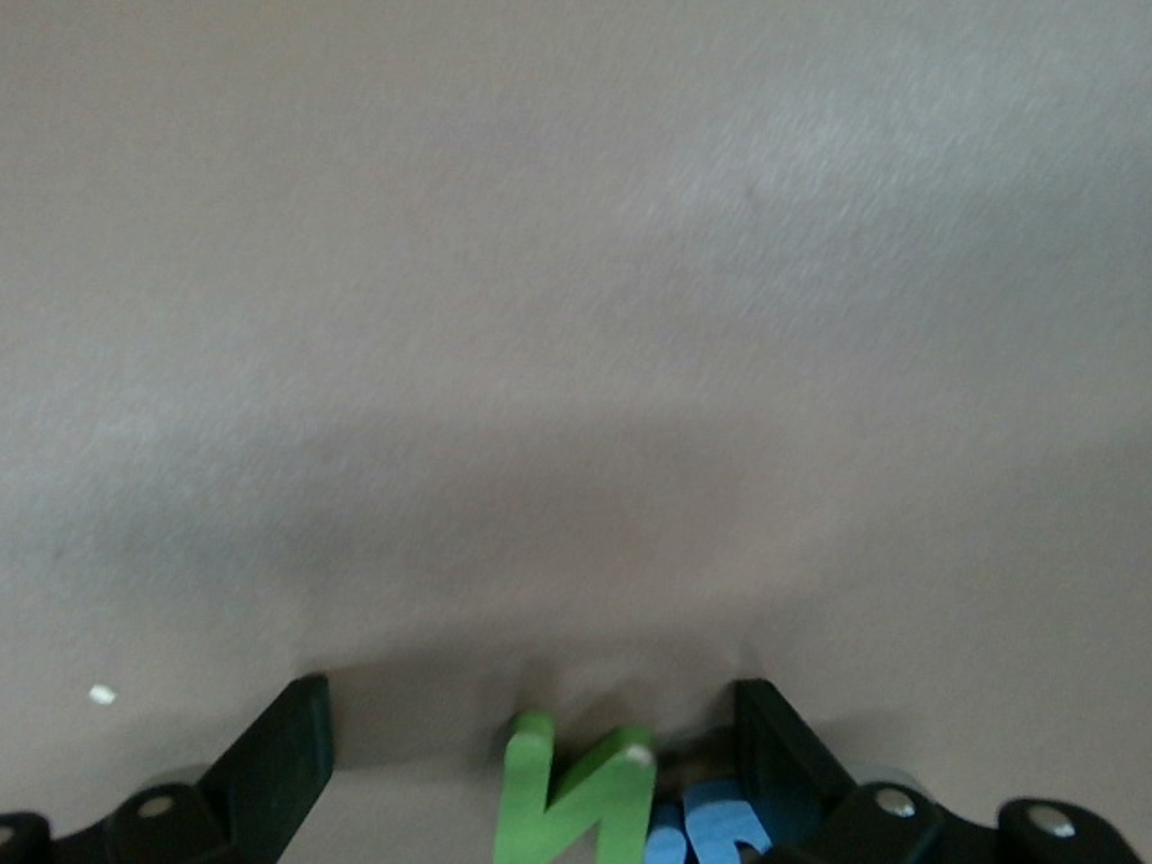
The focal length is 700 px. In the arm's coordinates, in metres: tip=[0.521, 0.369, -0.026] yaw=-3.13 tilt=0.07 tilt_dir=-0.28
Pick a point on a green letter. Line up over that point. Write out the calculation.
Green letter: at (573, 796)
Where the gripper would land: (534, 688)
Offset right in the picture ≈ 0.011 m
Offset up in the picture ≈ -0.010 m
Picture right, in the arm's axes = (cos(yaw), sin(yaw)) = (cos(-3.13), sin(-3.13)) = (-1.000, -0.012)
Picture up, in the arm's axes = (-sin(yaw), cos(yaw)) = (0.012, -1.000)
Move = offset right · picture right + offset up · picture up = 0.011 · (-1.000, -0.012) + (-0.010) · (0.012, -1.000) = (-0.011, 0.010) m
New position = tip + move = (0.521, 0.369) + (-0.011, 0.010) = (0.510, 0.379) m
Distance to move = √((-0.011)² + 0.010²) = 0.015 m
Lined up before the move (within 0.02 m)? 0.015 < 0.02, so yes
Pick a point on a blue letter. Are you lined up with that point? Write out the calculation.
Blue letter: at (711, 837)
Where the gripper would land: (534, 688)
Offset right in the picture ≈ 0.039 m
Offset up in the picture ≈ -0.018 m
Picture right, in the arm's axes = (cos(yaw), sin(yaw)) = (cos(-3.13), sin(-3.13)) = (-1.000, -0.012)
Picture up, in the arm's axes = (-sin(yaw), cos(yaw)) = (0.012, -1.000)
Move = offset right · picture right + offset up · picture up = 0.039 · (-1.000, -0.012) + (-0.018) · (0.012, -1.000) = (-0.039, 0.018) m
New position = tip + move = (0.521, 0.369) + (-0.039, 0.018) = (0.482, 0.387) m
Distance to move = √((-0.039)² + 0.018²) = 0.043 m
Lined up (within 0.02 m)? 0.043 ≥ 0.02, so no
